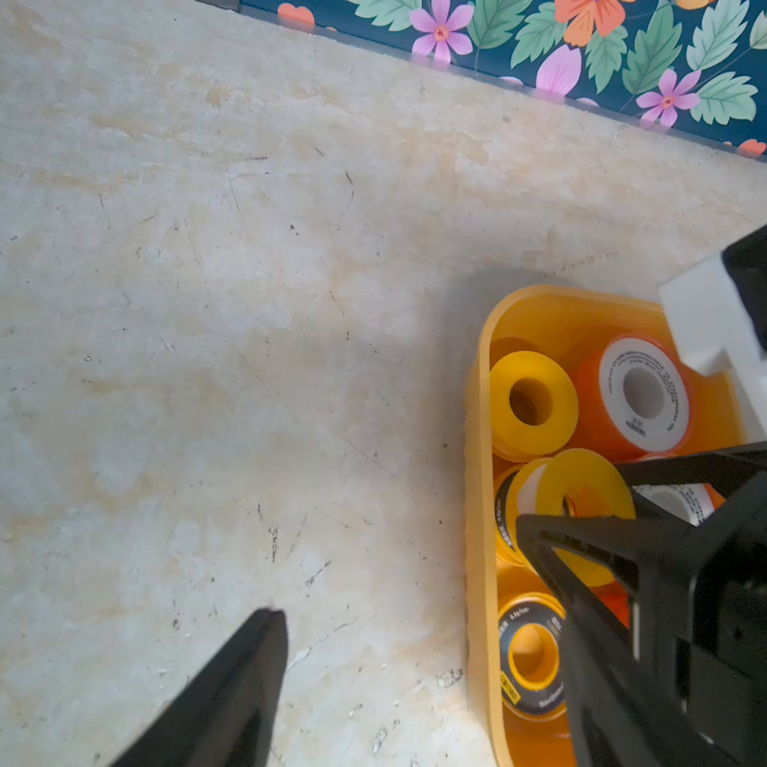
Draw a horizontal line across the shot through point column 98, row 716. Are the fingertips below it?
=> no
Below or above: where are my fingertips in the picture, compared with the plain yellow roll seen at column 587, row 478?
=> below
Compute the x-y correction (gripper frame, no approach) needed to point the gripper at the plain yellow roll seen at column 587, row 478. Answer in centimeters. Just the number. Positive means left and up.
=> -7.2, -3.9
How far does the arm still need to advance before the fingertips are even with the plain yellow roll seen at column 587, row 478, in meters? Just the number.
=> 0.097
